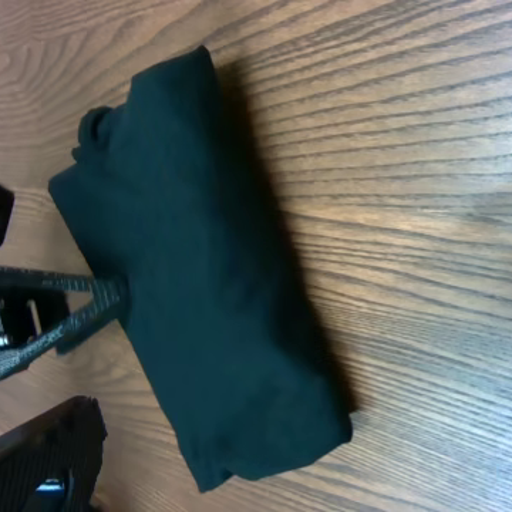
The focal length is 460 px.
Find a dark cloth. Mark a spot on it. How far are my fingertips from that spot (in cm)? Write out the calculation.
Where the fingertips would meet: at (309, 423), depth ~ 9.5 cm
Dark cloth: at (164, 201), depth ~ 26.0 cm
Ahead = object depth - fingertip depth = 26.0 - 9.5 = 16.5 cm
Right of the fingertips ~ -8.2 cm
Down from the fingertips ~ -6.4 cm
Total distance = sqrt(ahead**2 + right**2 + down**2) = sqrt(16.5**2 + (-8.2)**2 + (-6.4)**2) = 19.5 cm
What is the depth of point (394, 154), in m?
0.226
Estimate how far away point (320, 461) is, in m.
0.301
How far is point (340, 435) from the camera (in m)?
0.261
